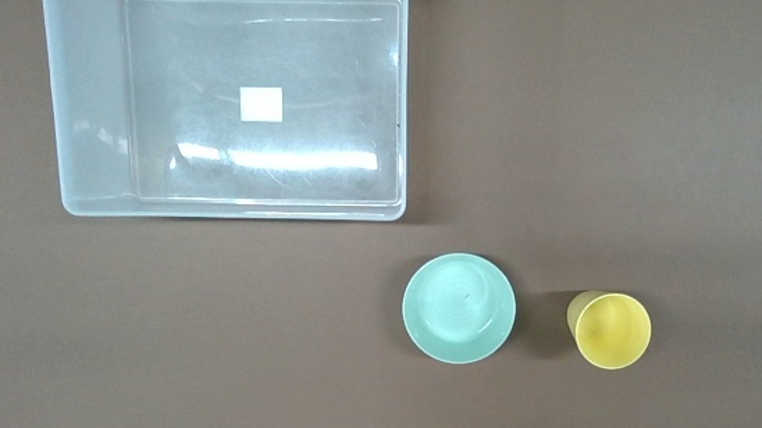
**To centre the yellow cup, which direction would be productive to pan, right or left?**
right

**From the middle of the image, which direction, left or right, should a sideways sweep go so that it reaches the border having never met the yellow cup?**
left

